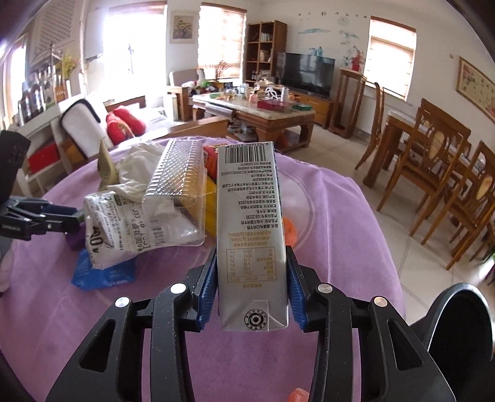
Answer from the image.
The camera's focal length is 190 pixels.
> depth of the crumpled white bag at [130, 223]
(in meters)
Depth: 0.127 m.
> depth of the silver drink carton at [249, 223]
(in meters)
Depth: 0.092 m.
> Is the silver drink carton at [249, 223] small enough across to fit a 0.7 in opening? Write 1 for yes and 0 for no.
0
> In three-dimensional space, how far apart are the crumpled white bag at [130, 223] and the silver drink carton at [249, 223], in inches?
It comes to 3.9 in.
